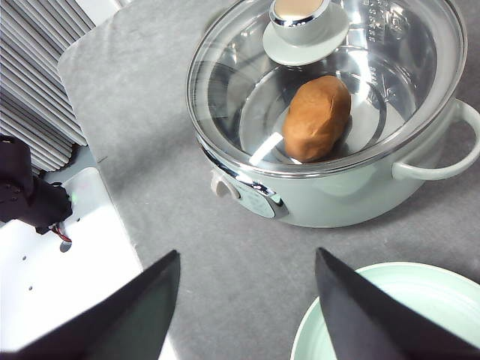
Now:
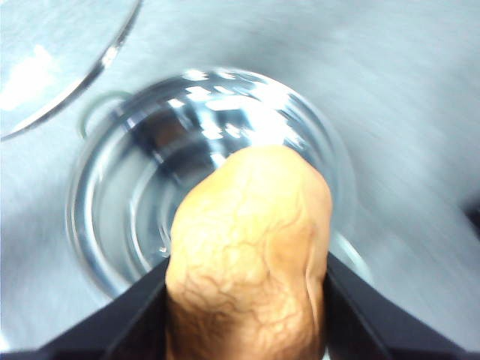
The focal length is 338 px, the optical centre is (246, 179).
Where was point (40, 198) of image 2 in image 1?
[166, 125]
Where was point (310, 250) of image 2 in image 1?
moved
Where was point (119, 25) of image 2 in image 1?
out of view
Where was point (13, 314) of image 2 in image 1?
[136, 211]
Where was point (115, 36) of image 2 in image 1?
[235, 0]
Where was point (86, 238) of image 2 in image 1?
[204, 109]
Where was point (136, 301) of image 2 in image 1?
on the gripper
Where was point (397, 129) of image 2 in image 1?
out of view
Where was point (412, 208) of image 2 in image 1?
out of view
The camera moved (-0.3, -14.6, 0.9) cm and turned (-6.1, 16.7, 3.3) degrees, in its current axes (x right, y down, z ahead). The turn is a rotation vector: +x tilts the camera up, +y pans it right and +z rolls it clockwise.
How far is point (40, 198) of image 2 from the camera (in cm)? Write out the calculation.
Same point in image 1: (166, 125)
Lens distortion: small
Without the rotation = (166, 125) rotated by (6.1, -16.7, -3.3) degrees = (42, 86)
Parallax in y = 86 − 198 = -112 px
Pixels from centre = 86 − 179 = -93 px
Depth = (focal length × move down − pixels from centre × move ahead) / parallax = (338 × (-14.6) − (-93) × 0.9) / (-112) = (-4934.8 − (-83.7)) / (-112) = -4851.1 / (-112) = 43.3 cm
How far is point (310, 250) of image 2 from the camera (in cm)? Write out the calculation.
Same point in image 1: it moved, so can't triangulate
Depth by eye ≈ 9.4 cm
